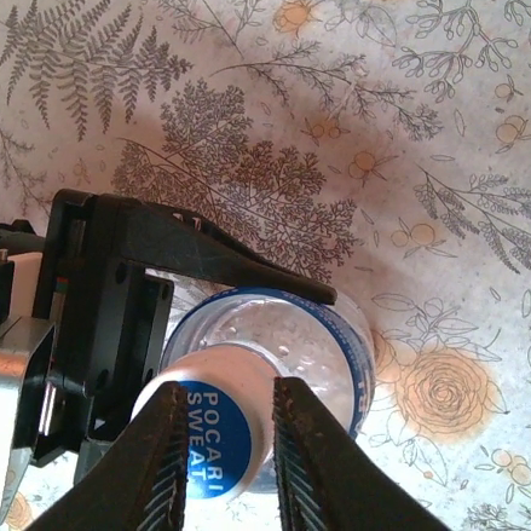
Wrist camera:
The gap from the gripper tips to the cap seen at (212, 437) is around 0.9 cm.
